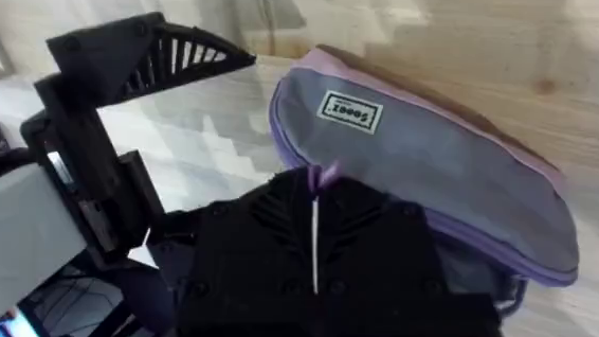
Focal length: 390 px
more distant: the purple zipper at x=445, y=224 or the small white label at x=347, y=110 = the small white label
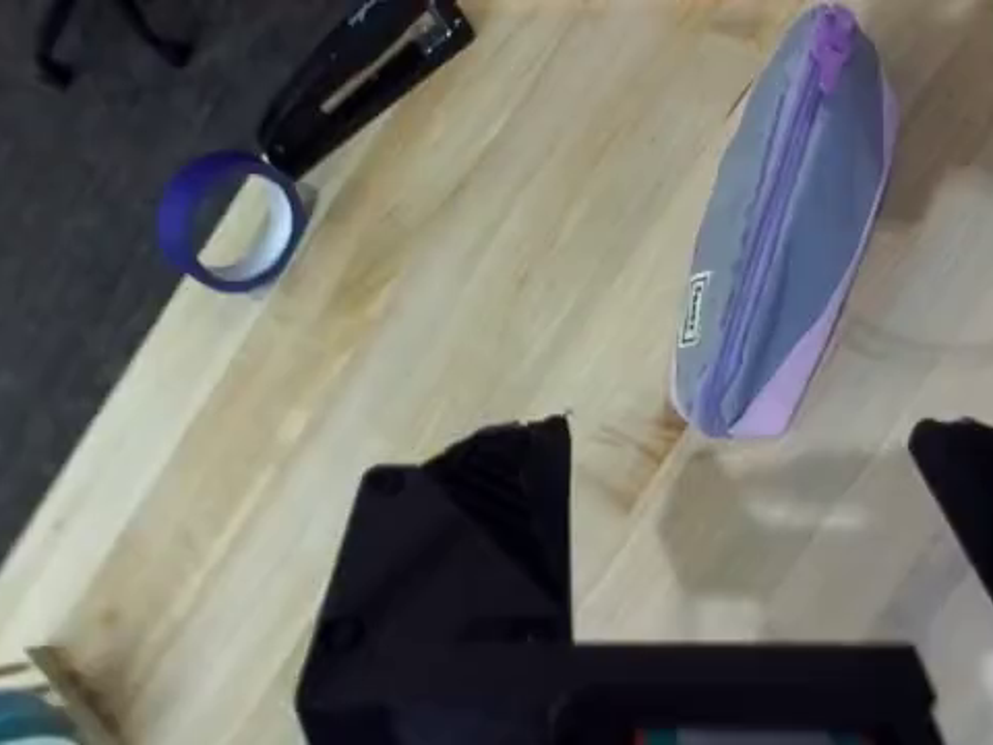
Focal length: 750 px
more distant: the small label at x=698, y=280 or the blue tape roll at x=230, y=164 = the blue tape roll
